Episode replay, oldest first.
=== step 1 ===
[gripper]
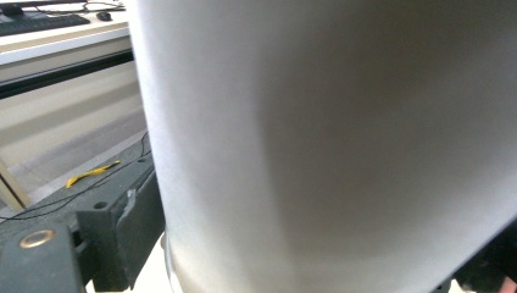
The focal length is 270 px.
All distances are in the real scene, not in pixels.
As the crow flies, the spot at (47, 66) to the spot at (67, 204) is 2 ft.
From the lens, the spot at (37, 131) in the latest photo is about 4 ft away.
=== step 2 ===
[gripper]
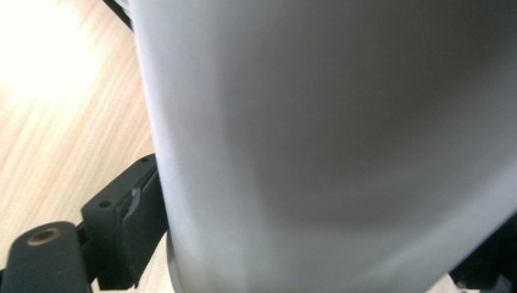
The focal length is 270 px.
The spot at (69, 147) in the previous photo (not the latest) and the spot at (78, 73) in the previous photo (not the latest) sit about 3 ft from each other.
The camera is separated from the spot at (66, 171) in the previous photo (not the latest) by 5 ft.
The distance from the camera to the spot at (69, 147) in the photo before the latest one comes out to 5 ft.
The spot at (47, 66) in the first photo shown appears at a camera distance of 3 ft.
